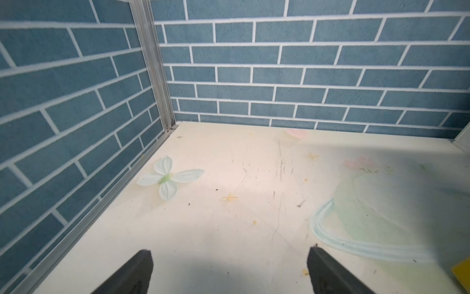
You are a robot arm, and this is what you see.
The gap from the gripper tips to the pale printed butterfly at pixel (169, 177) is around 9 inches.
